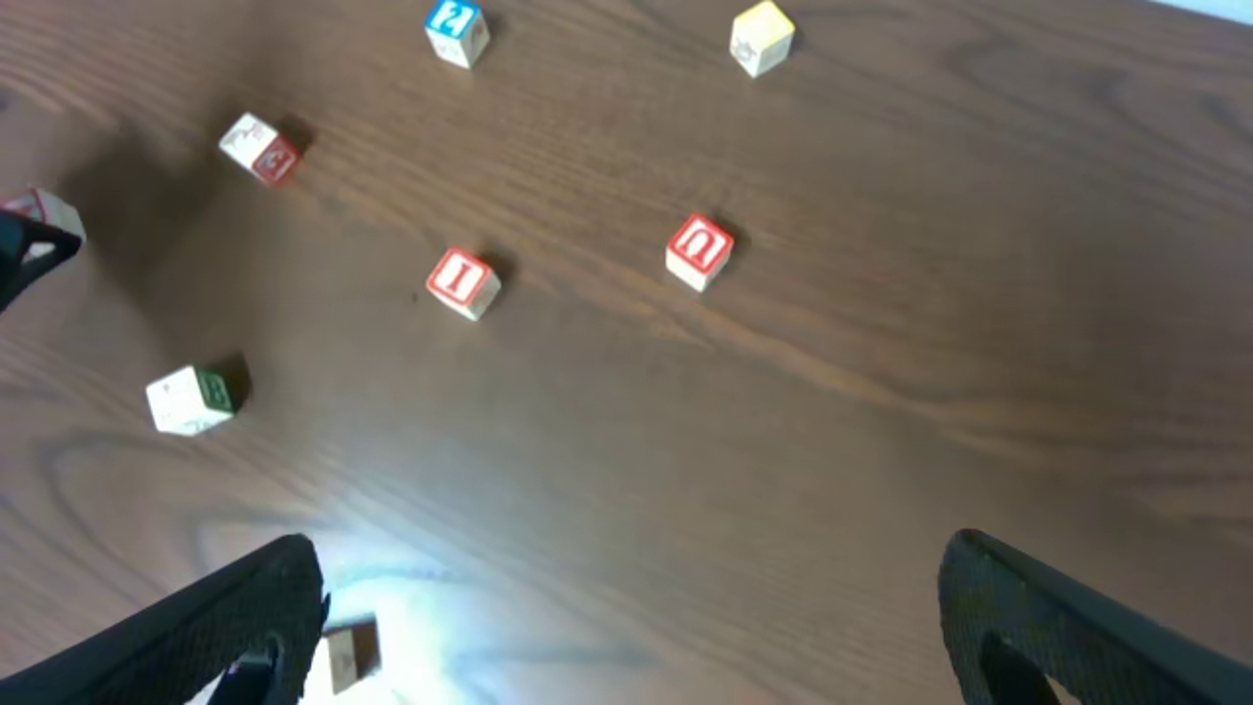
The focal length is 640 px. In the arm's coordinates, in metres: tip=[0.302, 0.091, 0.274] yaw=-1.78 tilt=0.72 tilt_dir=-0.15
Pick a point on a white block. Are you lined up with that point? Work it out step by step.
White block: pixel (188, 398)
Spot straight below the gripper: (649, 551)
Error right in the picture: about -0.273 m
Error up in the picture: about 0.085 m
Picture right, in the arm's axes = (cos(yaw), sin(yaw)) = (cos(-1.78), sin(-1.78)) = (-0.208, -0.978)
Picture up, in the arm's axes = (-sin(yaw), cos(yaw)) = (0.978, -0.208)
Move = error right * picture right + error up * picture up = -0.273 * (-0.208, -0.978) + 0.085 * (0.978, -0.208) = (0.140, 0.249) m
Target = tip + move = (0.302, 0.091) + (0.140, 0.249) = (0.442, 0.340) m
Distance to move = sqrt(0.140^2 + 0.249^2) = 0.286 m
Lined up (within 0.02 m)? 0.286 >= 0.02, so no
